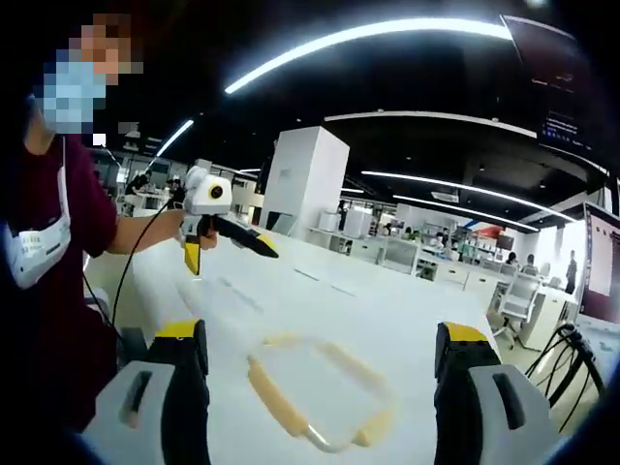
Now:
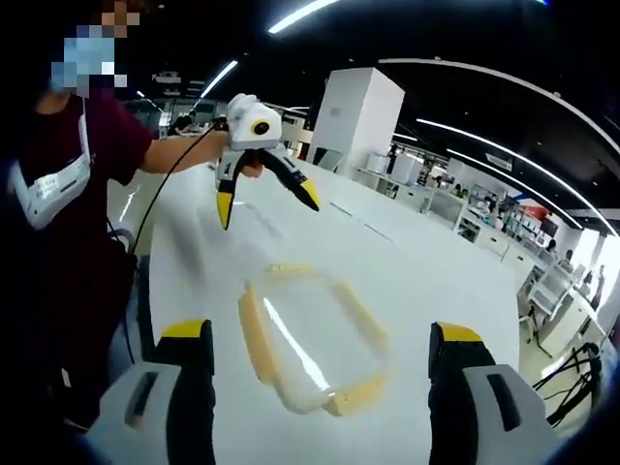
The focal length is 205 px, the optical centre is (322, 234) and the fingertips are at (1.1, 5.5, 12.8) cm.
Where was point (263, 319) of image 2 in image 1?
[275, 384]
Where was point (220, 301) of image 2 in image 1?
[230, 377]
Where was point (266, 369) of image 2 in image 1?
[294, 424]
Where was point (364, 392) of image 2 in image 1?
[380, 423]
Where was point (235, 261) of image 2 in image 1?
[230, 337]
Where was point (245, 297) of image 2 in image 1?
[252, 370]
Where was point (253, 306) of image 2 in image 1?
[262, 376]
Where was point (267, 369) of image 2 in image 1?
[295, 424]
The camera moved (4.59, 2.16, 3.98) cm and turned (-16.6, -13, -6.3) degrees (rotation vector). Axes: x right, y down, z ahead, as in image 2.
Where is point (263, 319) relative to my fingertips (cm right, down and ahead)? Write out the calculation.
Match in image 1: (275, 384)
Lens distortion: too large to triangulate
Estimated depth ~ 22.6 cm
Right of the camera ~ -7.2 cm
Down from the camera ~ 10.2 cm
Offset = (right, down, depth) - fingertips = (-7.2, 10.2, 22.6) - (1.1, 5.5, 12.8) = (-8.3, 4.7, 9.8) cm
Would closing now pinch that exact spot? no
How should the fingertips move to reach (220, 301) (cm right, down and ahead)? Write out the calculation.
Match in image 1: (230, 377)
Lens distortion: too large to triangulate
Estimated depth ~ 22.9 cm
Right of the camera ~ -13.0 cm
Down from the camera ~ 8.6 cm
Offset = (right, down, depth) - fingertips = (-13.0, 8.6, 22.9) - (1.1, 5.5, 12.8) = (-14.1, 3.1, 10.1) cm
Would closing now pinch that exact spot? no
